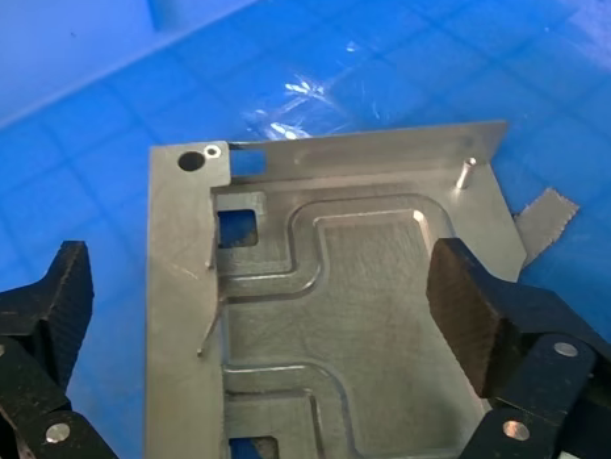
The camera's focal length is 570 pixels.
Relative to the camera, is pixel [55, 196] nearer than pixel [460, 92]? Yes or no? yes
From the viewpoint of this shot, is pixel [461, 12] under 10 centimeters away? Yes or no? no
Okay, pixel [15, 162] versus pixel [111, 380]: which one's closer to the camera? pixel [111, 380]
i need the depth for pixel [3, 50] 26.4 centimeters
